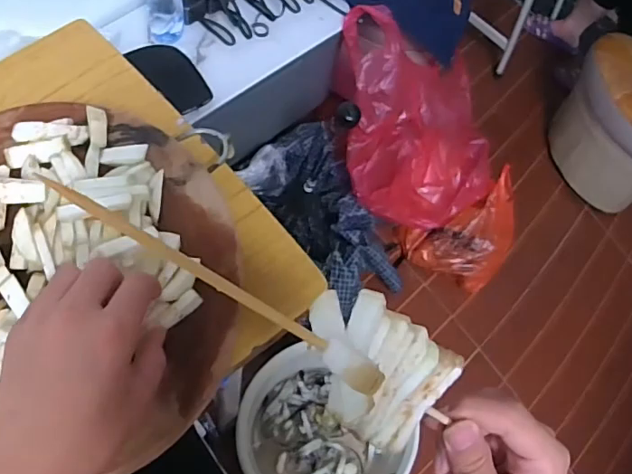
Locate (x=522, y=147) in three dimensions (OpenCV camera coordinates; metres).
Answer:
(0.663, -0.265, 1.649)

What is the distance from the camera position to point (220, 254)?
1.284ft

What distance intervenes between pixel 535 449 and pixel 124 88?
1.485ft

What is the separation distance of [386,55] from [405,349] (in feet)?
2.982

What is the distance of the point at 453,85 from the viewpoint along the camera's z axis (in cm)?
133.1

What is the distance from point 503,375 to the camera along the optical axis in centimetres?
131.4

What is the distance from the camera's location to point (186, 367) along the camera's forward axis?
35.7 centimetres

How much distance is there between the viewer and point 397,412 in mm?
252

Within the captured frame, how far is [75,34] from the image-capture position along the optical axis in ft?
1.702

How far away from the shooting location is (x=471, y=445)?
282mm

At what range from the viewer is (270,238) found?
45.3cm

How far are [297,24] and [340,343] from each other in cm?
97.0

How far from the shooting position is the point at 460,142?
130.7 cm

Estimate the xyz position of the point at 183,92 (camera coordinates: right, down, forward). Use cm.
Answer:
(-22.3, -25.3, 93.3)

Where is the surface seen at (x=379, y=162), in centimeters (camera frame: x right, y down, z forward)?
(13.3, -14.7, 113.1)
